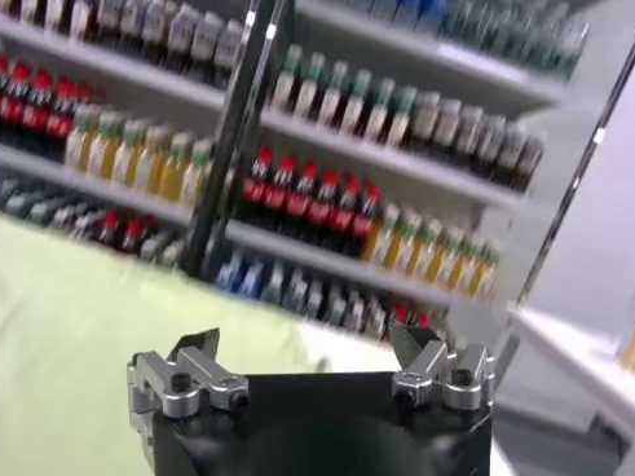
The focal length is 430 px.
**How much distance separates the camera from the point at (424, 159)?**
121.0 cm.

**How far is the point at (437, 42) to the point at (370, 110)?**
26.7 cm.

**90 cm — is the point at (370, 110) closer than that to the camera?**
No.

